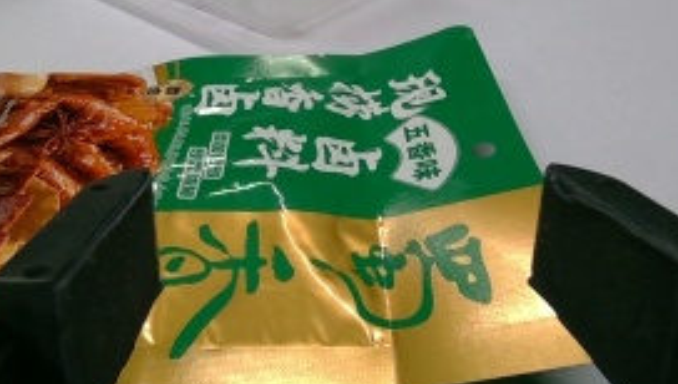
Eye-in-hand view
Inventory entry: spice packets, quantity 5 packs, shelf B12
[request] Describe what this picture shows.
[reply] A shiny packet of seasoning with Chinese characters and a picture of cooked food lies on a pale surface between the two fingers of a gripper.
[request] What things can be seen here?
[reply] A food packet with Chinese writing, two black gripper fingers, and a pale surface underneath.
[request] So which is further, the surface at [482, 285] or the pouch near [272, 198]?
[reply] The pouch near [272, 198], I'd say.
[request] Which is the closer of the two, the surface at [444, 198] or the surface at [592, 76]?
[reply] That would be the surface at [444, 198].
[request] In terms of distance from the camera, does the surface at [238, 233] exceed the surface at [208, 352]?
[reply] yes
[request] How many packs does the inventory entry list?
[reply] The entry lists 5 packs.
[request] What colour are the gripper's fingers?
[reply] Black
